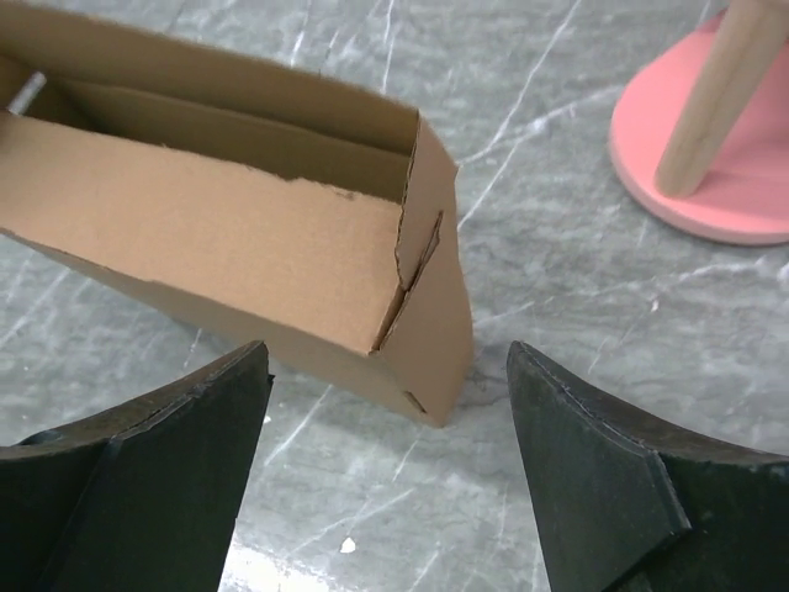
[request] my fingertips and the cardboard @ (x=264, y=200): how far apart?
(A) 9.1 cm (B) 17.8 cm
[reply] (A)
